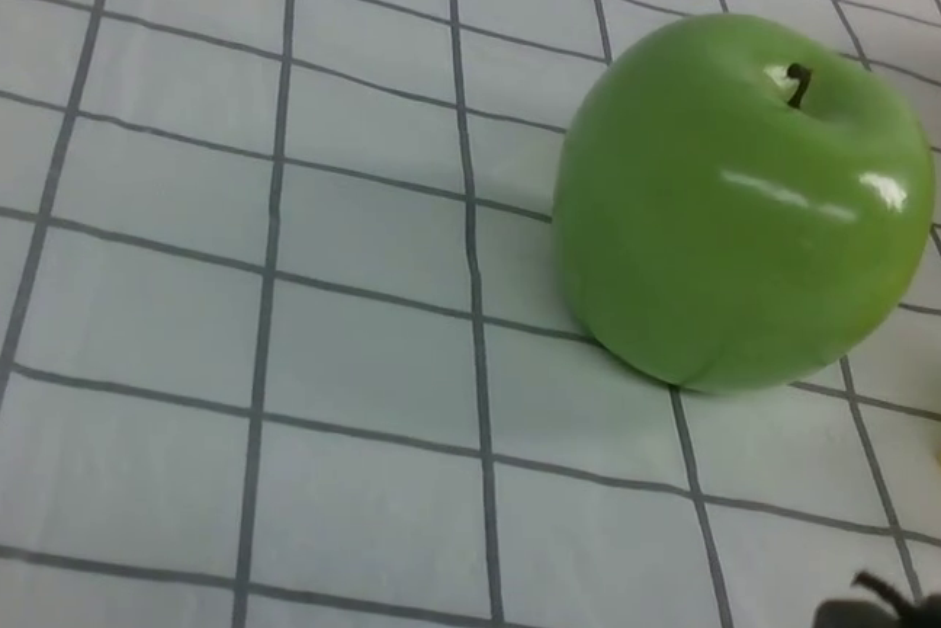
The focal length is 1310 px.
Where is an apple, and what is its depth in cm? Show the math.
Location: (742, 201)
Endpoints: (569, 127), (903, 294)
Apparent size = √((903 - 569)² + (294 - 127)²) = 373 px
True size ≈ 7.7 cm
Distance = focal length · true size / apparent size = 1310 · 7.7 / 373 = 27.0 cm
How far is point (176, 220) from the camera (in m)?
0.285
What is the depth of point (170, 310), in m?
0.267
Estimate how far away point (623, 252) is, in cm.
26.9
